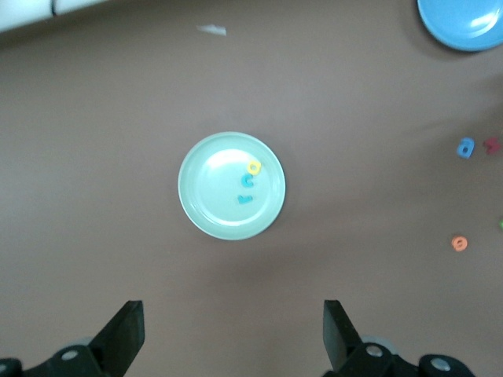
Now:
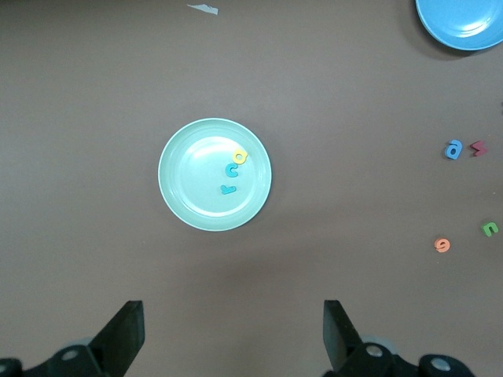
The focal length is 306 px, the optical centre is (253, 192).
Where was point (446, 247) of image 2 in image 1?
[464, 245]
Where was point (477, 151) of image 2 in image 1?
[490, 148]
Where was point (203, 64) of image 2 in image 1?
[215, 81]
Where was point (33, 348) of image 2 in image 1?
hidden
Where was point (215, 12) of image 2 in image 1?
[223, 32]
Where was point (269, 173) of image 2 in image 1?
[283, 183]
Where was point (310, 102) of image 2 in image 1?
[319, 111]
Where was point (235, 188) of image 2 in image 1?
[251, 198]
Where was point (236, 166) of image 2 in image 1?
[251, 176]
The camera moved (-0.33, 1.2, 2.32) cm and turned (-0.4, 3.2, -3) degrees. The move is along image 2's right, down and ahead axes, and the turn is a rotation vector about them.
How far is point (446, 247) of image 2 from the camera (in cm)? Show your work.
Match in image 1: (464, 245)
Lens distortion: small
Without the rotation = (464, 245) rotated by (0.4, -3.2, 3) degrees = (437, 251)
Parallax in x = 437 − 446 = -9 px, too small to triangulate
Estimated depth ≈ 57.3 cm
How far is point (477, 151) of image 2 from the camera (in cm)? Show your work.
Match in image 1: (490, 148)
Lens distortion: small
Without the rotation = (490, 148) rotated by (0.4, -3.2, 3) degrees = (466, 159)
Parallax in x = 466 − 477 = -11 px
Pixels from centre = 466 − 253 = 213 px
Depth = (focal length × move right − pixels from centre × move ahead) ÷ parallax = (306 × (-0.33) − 213 × 2.32) ÷ (-11) = (-100.98 − 494.16) ÷ (-11) = -595.14 ÷ (-11) = 54.1 cm
